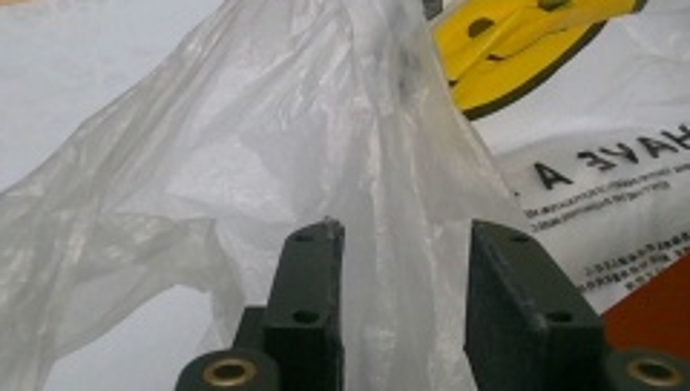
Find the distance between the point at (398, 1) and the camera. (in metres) Looks like 0.187 metres.
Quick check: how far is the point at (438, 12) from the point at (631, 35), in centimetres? I'd say 8.3 centimetres.
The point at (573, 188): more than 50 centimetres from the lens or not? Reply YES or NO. NO
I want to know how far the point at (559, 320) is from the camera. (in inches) Looks like 3.0 inches.
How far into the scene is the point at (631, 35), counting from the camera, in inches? 9.4 inches from the camera.
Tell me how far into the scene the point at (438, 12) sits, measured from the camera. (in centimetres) Around 20.8 centimetres.
